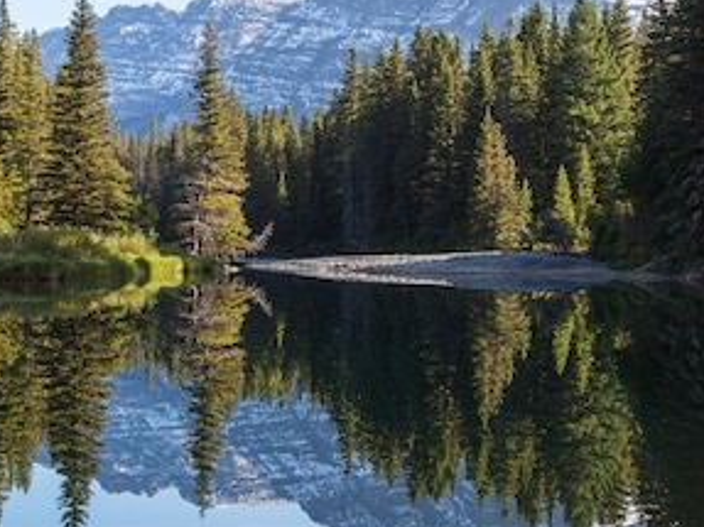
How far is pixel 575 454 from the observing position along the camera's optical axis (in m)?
14.1

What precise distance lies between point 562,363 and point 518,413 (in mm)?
6022

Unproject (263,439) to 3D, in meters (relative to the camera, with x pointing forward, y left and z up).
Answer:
(16.19, 1.16, -2.36)

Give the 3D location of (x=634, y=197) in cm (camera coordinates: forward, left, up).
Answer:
(6480, -1560, 366)

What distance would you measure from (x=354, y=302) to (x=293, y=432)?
28889 mm

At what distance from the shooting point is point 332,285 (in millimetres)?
60794

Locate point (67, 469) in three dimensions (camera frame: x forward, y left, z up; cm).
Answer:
(1387, 319, -232)

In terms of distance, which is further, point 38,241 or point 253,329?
point 38,241

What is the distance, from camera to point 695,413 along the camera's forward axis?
16791 millimetres

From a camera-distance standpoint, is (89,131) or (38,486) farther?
(89,131)

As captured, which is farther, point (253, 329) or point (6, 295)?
point (6, 295)

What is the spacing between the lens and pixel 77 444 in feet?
49.7

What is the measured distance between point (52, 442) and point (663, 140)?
47.3 metres

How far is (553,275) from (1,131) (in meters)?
35.2

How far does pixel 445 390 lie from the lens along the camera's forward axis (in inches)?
778

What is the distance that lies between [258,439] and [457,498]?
15.1ft

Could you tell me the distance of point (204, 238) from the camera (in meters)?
73.5

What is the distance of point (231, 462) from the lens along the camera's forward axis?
14.8m

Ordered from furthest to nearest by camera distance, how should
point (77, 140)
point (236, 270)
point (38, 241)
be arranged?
point (236, 270), point (77, 140), point (38, 241)

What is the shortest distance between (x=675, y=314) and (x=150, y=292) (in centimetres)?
2287

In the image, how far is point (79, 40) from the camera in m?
68.3

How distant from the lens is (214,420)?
1785 centimetres

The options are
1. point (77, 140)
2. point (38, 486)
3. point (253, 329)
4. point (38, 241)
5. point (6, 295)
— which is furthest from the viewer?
point (77, 140)
